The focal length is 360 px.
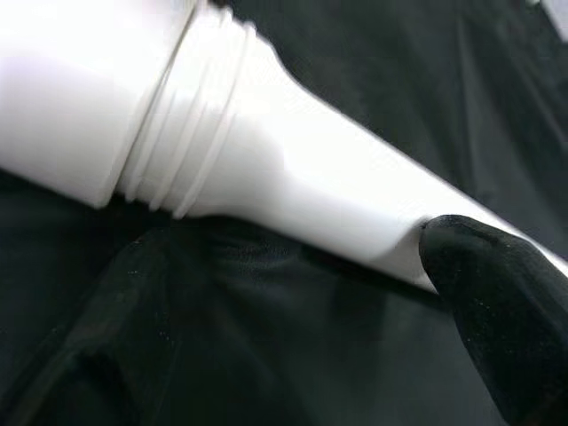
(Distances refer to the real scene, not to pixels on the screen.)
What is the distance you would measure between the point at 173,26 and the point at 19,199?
0.052 m

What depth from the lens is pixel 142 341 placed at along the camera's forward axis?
0.065 m

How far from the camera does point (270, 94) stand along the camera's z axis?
0.245 feet

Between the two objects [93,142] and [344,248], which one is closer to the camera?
[93,142]

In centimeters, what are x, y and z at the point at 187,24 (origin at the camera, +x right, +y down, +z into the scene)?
(-1.9, -3.7, 7.1)

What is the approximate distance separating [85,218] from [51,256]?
11 mm

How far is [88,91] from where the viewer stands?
6.3 cm

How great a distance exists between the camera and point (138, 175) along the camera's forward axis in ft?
0.241

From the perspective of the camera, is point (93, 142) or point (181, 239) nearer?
point (93, 142)

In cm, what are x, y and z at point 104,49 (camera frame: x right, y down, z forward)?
(-3.2, -2.9, 6.3)

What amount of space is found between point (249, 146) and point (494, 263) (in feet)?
0.173

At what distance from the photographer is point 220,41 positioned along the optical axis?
0.072m

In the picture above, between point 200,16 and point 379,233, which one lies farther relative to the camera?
point 379,233

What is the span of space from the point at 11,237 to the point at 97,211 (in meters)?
0.018

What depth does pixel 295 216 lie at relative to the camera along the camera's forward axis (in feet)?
0.292

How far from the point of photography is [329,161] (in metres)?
0.085

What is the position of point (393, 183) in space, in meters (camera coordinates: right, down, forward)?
(0.028, -0.008, 0.095)

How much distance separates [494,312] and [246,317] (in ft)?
0.202

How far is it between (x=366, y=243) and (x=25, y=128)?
0.080 metres

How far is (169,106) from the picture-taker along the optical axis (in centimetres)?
6.7

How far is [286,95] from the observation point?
0.077 meters
